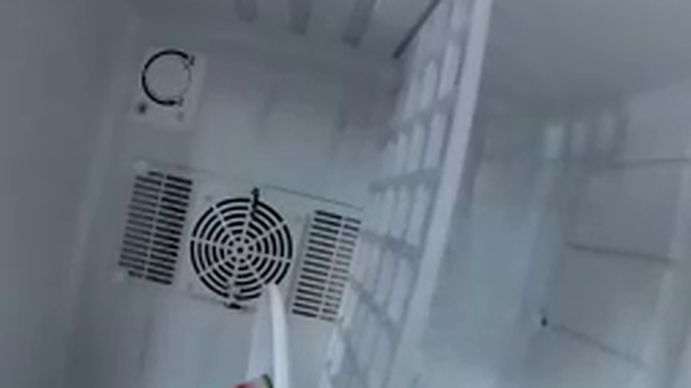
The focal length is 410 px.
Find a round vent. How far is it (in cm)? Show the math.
Pixel: (236, 250)
Endpoints: (203, 285), (276, 212)
Size in the image = sqrt((276 - 203)^2 + (285 - 212)^2) = 103 px
True size: about 8.3 cm
Depth = focal length * true size / size in the image = 410 * 8.3 / 103 = 33.0 cm
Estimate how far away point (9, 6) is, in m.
0.170
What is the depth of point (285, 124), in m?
0.322
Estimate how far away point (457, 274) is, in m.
0.339
